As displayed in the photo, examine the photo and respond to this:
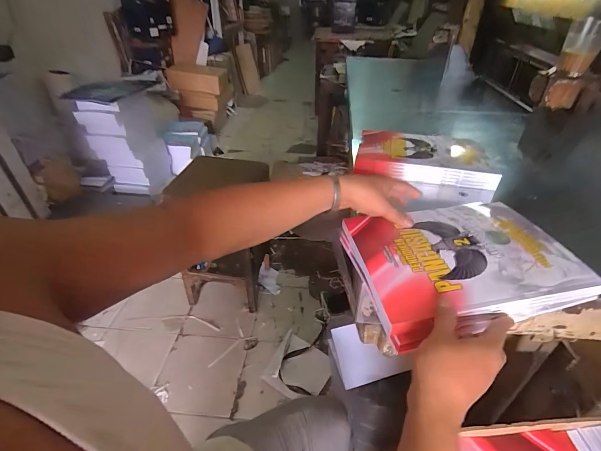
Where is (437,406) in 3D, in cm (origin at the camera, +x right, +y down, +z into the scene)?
(12.1, 15.9, 27.9)

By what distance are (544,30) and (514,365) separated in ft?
2.90

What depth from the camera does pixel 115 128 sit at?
5.086 ft

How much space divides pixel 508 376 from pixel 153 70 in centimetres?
267.1

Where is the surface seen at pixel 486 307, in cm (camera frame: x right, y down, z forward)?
(22.4, 9.9, 38.0)

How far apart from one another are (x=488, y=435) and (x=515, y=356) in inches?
9.59

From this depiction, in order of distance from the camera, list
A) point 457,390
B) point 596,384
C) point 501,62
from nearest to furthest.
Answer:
1. point 457,390
2. point 596,384
3. point 501,62

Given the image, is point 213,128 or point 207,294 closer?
point 207,294

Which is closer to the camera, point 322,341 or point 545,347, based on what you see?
point 545,347

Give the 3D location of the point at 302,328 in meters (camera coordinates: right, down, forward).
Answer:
(0.012, 0.423, 1.316)

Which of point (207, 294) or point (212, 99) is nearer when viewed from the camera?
point (207, 294)

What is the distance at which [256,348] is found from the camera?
1.26 meters

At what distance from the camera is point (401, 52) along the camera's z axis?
2.14m

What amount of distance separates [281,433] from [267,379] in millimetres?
619

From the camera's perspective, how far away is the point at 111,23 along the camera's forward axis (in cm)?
213.0

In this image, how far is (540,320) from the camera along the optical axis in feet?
1.47

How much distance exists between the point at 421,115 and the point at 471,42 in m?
0.52

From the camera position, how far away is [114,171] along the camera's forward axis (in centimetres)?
177.8

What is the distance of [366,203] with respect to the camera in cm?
48.7

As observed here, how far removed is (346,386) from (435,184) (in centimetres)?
59.1

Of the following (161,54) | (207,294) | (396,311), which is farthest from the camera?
(161,54)

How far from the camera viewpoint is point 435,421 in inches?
10.81

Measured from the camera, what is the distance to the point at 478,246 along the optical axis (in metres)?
0.46
